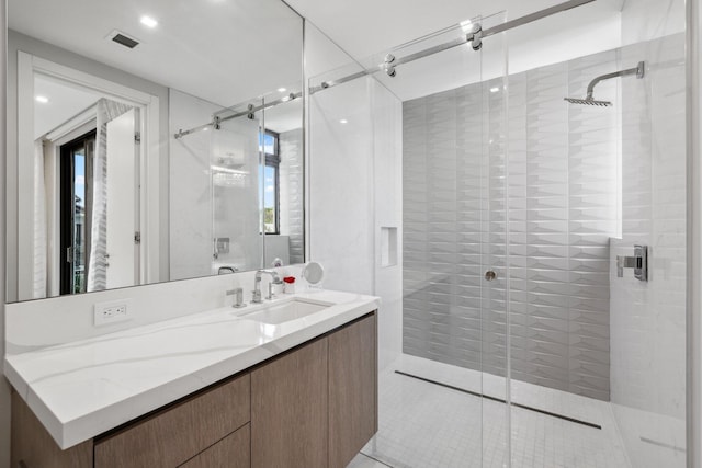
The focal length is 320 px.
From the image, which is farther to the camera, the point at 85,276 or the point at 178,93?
the point at 178,93

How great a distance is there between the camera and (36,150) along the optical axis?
100cm

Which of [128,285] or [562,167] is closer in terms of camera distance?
[128,285]

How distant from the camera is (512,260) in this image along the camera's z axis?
259 centimetres

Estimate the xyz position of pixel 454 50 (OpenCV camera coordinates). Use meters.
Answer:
(0.56, -0.98, 1.74)

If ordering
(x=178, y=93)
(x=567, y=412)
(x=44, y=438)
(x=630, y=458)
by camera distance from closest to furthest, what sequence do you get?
(x=44, y=438)
(x=178, y=93)
(x=630, y=458)
(x=567, y=412)

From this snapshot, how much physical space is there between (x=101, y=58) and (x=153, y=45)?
0.22 metres

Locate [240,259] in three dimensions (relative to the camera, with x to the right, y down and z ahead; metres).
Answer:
(-0.56, 0.13, 1.63)

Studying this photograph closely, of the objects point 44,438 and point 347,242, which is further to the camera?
point 347,242

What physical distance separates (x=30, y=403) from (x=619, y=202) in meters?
3.07

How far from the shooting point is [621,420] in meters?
1.93

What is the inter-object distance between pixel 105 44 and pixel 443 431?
7.61ft

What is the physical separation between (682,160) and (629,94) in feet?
3.29

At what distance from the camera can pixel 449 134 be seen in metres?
1.82

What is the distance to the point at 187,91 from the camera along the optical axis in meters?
1.41

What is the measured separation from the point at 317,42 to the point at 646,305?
2279 mm

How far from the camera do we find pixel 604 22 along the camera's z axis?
2012mm

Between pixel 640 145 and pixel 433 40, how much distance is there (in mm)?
1158

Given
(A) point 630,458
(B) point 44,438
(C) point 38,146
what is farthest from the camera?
(A) point 630,458

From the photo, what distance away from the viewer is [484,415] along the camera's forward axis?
67.7 inches

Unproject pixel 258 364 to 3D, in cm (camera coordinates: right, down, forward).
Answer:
(-29, 41, 102)

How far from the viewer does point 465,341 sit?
5.90 feet

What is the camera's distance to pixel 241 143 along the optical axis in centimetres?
166
